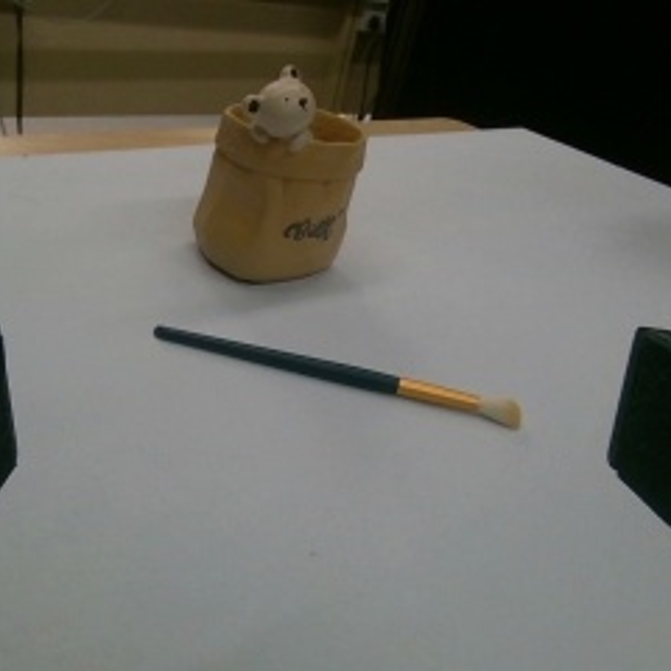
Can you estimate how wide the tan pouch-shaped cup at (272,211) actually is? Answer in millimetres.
74 millimetres.

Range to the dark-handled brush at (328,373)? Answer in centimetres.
26.5 centimetres.

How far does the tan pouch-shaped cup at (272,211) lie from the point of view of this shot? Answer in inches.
11.8 inches.

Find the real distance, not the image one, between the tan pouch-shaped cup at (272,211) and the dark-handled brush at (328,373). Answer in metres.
0.088 metres.

